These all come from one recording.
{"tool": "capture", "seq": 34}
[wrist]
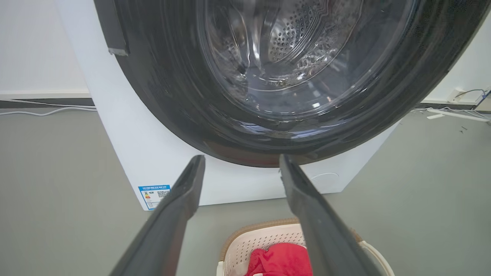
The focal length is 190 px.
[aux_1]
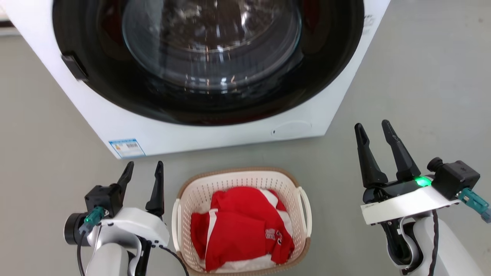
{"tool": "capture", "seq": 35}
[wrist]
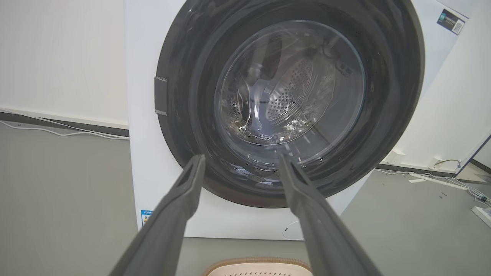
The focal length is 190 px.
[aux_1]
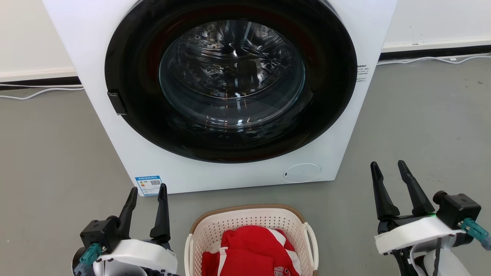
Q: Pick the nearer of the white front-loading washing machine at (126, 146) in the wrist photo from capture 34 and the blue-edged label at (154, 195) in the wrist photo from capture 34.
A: Checking the white front-loading washing machine at (126, 146) in the wrist photo from capture 34 against the blue-edged label at (154, 195) in the wrist photo from capture 34, the one with less depth is the white front-loading washing machine.
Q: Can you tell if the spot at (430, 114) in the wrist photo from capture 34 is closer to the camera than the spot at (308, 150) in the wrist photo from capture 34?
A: No.
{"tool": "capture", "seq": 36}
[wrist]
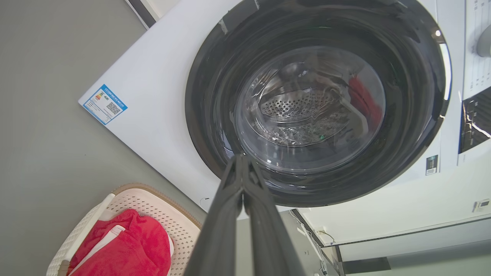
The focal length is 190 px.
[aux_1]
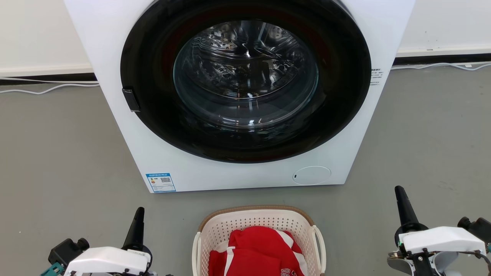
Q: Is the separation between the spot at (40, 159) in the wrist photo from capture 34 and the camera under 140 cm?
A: Yes.
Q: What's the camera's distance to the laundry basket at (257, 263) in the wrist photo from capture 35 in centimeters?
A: The distance between the lens and the laundry basket at (257, 263) in the wrist photo from capture 35 is 40.7 cm.
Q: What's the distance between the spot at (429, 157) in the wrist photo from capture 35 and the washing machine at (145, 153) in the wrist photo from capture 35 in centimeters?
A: In the real scene, the spot at (429, 157) in the wrist photo from capture 35 and the washing machine at (145, 153) in the wrist photo from capture 35 are separated by 147.1 cm, point to point.
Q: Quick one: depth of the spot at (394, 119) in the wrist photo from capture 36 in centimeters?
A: Seen from the camera, the spot at (394, 119) in the wrist photo from capture 36 lies at a depth of 33.6 cm.
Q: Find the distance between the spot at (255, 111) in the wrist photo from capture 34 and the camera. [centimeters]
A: The spot at (255, 111) in the wrist photo from capture 34 sits 31.8 cm from the camera.
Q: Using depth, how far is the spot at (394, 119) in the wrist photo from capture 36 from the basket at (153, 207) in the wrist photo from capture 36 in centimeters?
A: Straight-line distance, the spot at (394, 119) in the wrist photo from capture 36 to the basket at (153, 207) in the wrist photo from capture 36: 52.3 cm.
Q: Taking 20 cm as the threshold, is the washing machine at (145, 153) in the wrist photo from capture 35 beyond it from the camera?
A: Yes.
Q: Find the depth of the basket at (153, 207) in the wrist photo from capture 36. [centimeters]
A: Looking through the camera, the basket at (153, 207) in the wrist photo from capture 36 is about 41.3 cm away.
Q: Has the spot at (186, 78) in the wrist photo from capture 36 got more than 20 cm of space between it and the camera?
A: Yes.
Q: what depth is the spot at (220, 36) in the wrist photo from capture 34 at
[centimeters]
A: The spot at (220, 36) in the wrist photo from capture 34 lies at roughly 25.4 cm from the camera.
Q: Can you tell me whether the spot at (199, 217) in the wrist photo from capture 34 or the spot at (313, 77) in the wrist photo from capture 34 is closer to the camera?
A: Comparing how far the spot at (199, 217) in the wrist photo from capture 34 and the spot at (313, 77) in the wrist photo from capture 34 are from the camera, the nearer is the spot at (313, 77) in the wrist photo from capture 34.
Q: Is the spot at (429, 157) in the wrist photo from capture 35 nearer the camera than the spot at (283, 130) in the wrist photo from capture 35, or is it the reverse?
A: Between the spot at (283, 130) in the wrist photo from capture 35 and the spot at (429, 157) in the wrist photo from capture 35, the nearer to the camera turns out to be the spot at (283, 130) in the wrist photo from capture 35.
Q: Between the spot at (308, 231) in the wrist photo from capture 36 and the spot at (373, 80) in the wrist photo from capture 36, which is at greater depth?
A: Measured from the camera, the farther of the spot at (308, 231) in the wrist photo from capture 36 and the spot at (373, 80) in the wrist photo from capture 36 is the spot at (308, 231) in the wrist photo from capture 36.
